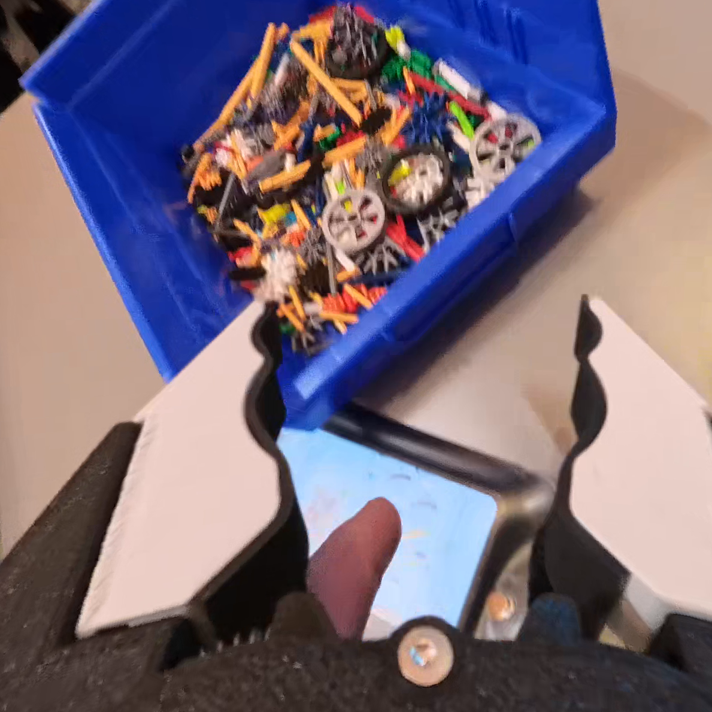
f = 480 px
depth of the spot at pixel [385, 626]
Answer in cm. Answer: Depth: 20.2 centimeters.
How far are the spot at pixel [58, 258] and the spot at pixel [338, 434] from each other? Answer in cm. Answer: ~34.0 centimeters
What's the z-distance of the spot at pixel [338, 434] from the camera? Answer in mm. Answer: I'd estimate 260 millimeters.
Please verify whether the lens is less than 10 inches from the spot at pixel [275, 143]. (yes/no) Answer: No
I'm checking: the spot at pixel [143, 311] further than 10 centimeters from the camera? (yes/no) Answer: Yes
